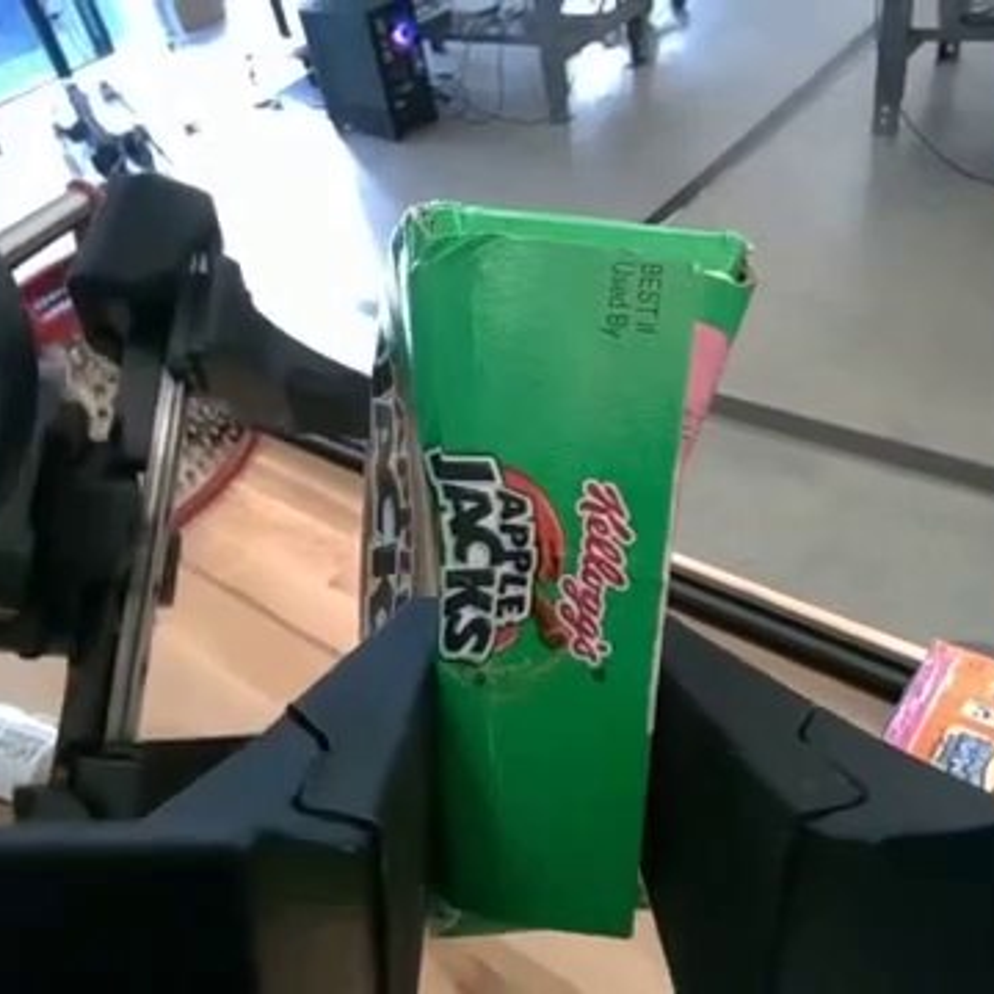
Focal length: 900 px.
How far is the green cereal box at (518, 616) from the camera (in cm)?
8.5
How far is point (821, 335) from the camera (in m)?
2.10
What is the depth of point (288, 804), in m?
0.06
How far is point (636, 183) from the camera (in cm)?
285.4
